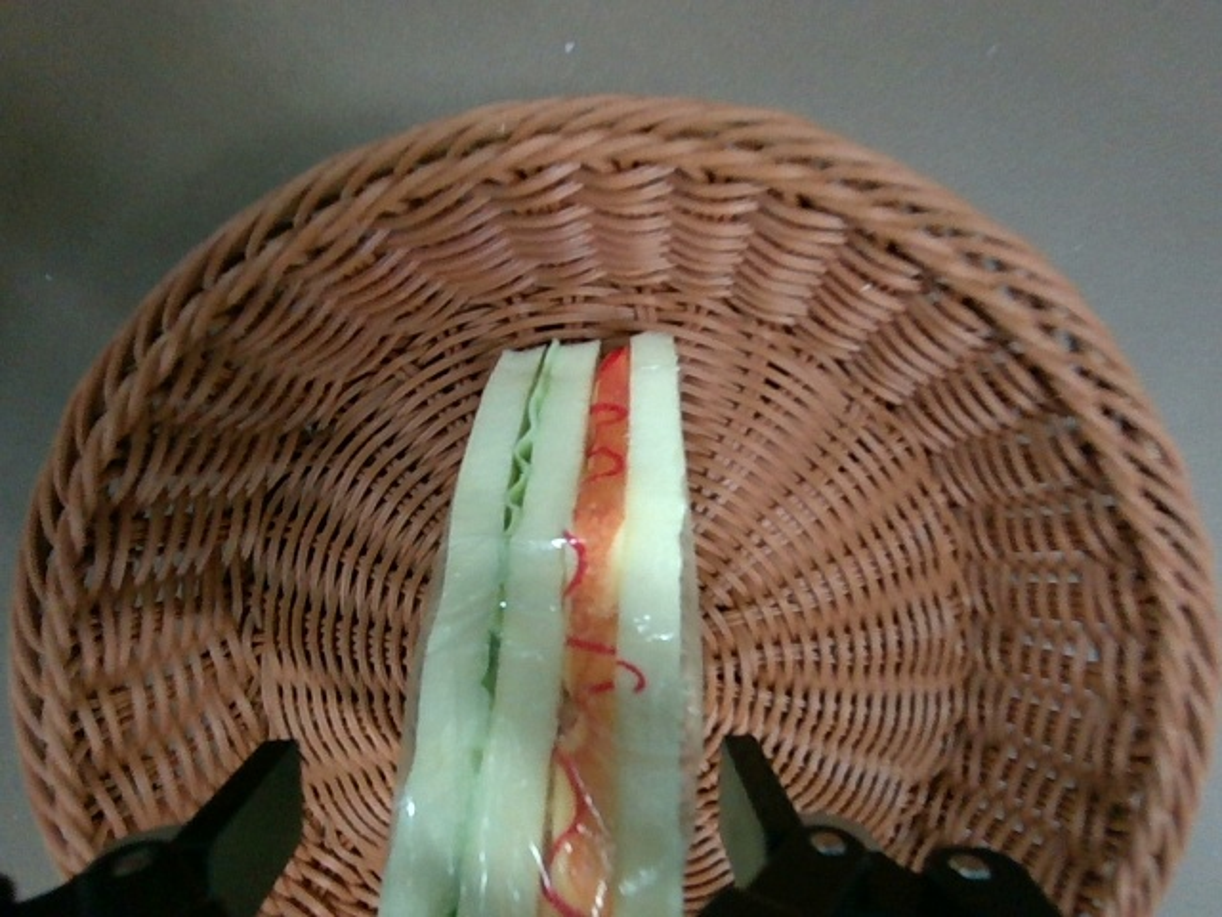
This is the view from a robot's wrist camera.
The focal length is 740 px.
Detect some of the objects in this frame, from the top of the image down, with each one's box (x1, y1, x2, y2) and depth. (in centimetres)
brown wicker basket: [13, 97, 1220, 915]; 21.5 cm
plastic-wrapped sandwich: [380, 332, 701, 917]; 13.3 cm

